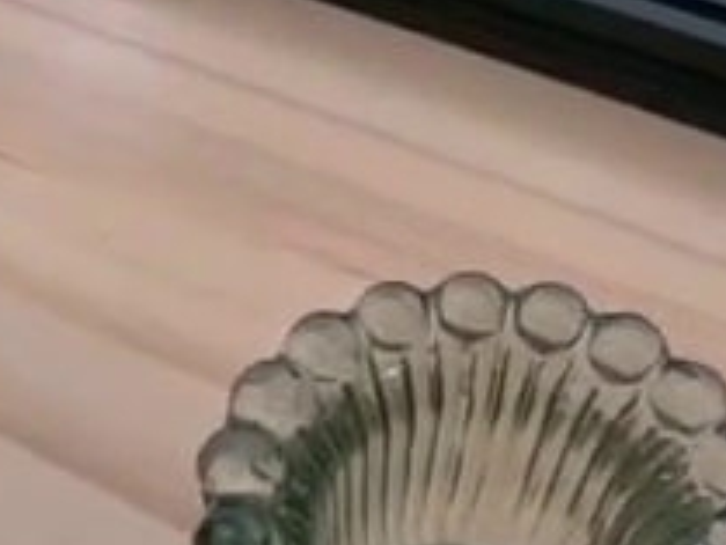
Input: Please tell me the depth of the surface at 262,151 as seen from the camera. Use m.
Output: 0.230
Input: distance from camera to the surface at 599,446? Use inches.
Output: 3.3
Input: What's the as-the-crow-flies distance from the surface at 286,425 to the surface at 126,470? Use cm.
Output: 10.6
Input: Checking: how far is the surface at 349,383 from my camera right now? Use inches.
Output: 3.2
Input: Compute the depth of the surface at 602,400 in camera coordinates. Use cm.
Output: 8.3
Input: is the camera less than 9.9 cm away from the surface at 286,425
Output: yep
